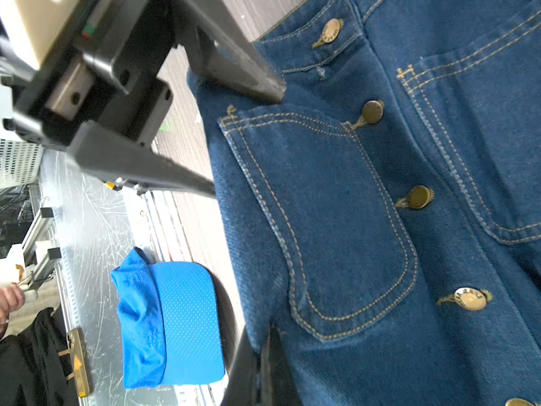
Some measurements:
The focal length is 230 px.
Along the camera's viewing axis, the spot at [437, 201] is 173 millimetres out.
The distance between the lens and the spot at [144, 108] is 149 millimetres.
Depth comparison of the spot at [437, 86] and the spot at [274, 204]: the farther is the spot at [437, 86].
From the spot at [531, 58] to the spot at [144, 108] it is 246 millimetres.
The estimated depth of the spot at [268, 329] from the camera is 83 millimetres.
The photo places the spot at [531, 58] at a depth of 148 millimetres.
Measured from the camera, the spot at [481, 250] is 161 millimetres away.
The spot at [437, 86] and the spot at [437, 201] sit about 78 millimetres from each other.
